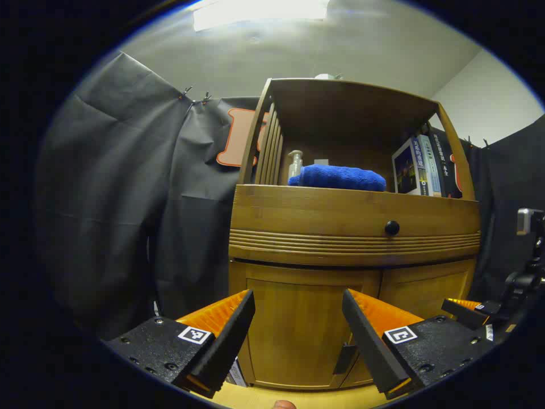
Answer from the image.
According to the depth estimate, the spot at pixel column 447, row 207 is 217 mm from the camera.
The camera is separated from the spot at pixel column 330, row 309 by 236 mm.
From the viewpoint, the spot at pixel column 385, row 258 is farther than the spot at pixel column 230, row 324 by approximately 138 mm.
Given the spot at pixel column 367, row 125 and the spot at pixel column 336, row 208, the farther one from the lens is the spot at pixel column 367, row 125.
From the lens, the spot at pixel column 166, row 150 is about 609 mm away.
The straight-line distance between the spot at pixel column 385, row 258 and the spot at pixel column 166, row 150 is 785 mm.
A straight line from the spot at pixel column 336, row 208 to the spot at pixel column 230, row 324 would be 225 mm long.
